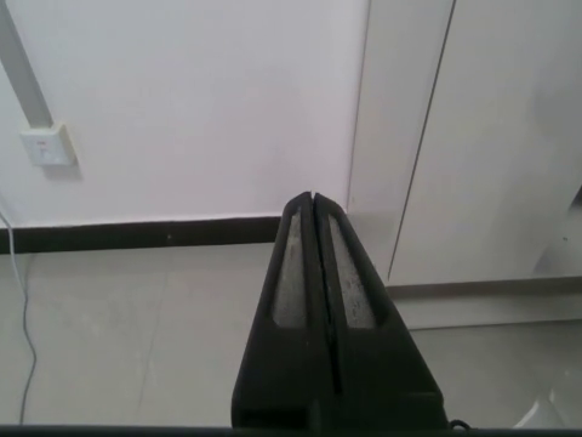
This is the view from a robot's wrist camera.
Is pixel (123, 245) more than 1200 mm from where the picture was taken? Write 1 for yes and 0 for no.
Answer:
0
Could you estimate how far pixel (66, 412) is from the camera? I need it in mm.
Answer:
roughly 535 mm
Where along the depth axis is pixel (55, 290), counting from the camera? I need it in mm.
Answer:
roughly 678 mm
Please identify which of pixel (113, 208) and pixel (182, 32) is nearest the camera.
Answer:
pixel (182, 32)
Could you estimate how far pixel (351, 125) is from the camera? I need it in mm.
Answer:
roughly 661 mm
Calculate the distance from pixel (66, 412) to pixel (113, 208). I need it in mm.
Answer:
roughly 334 mm
